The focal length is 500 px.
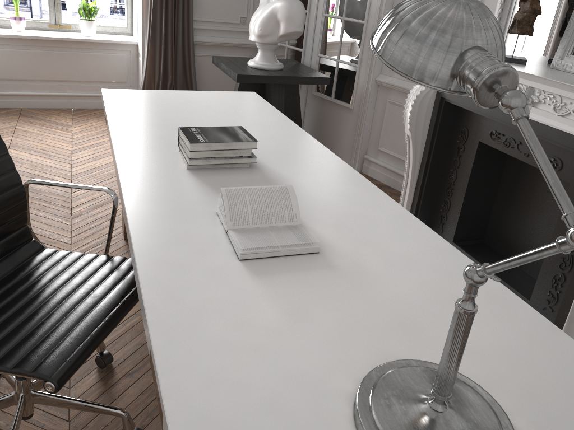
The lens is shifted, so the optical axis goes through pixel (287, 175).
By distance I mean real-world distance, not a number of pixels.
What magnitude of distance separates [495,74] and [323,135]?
3.71 metres

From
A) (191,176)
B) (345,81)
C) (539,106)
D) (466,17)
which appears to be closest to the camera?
(466,17)

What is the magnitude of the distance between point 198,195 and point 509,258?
111 centimetres

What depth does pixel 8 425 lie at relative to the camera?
5.25 feet

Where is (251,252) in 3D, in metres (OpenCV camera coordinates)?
(-0.09, 0.20, 1.28)

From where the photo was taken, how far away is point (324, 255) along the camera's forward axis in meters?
1.34

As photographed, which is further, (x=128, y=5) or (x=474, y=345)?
(x=128, y=5)

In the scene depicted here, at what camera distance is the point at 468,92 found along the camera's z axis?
0.72 metres

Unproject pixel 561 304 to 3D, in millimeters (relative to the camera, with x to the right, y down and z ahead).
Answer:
(1238, 585, 2235)

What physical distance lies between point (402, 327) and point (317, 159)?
1053 mm

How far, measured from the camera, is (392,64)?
2.52 ft

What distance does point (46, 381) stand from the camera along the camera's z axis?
1.11m

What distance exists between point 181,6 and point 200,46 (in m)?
0.43

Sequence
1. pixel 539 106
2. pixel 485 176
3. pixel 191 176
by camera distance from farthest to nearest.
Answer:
1. pixel 485 176
2. pixel 539 106
3. pixel 191 176

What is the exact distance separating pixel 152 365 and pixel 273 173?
98 cm

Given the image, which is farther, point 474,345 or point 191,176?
point 191,176

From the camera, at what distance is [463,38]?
72 cm

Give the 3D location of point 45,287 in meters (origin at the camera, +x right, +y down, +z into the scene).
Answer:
(-0.70, 0.33, 1.44)

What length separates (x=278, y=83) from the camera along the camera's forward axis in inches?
146

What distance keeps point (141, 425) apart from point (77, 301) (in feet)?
1.89

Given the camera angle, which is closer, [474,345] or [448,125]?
[474,345]

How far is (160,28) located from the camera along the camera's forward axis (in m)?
4.45

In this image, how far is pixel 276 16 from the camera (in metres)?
3.64
